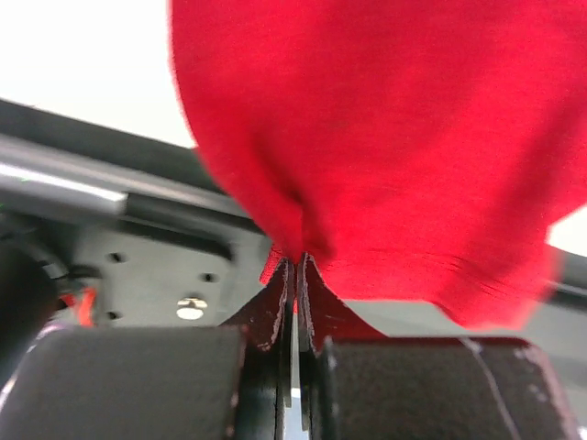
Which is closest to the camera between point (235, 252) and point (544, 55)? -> point (544, 55)
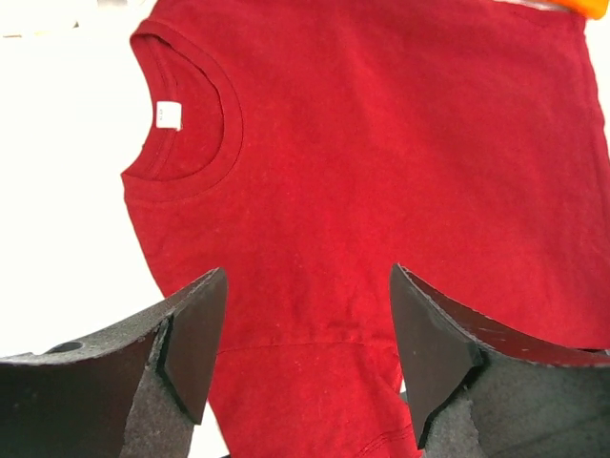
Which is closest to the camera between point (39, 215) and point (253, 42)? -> point (39, 215)
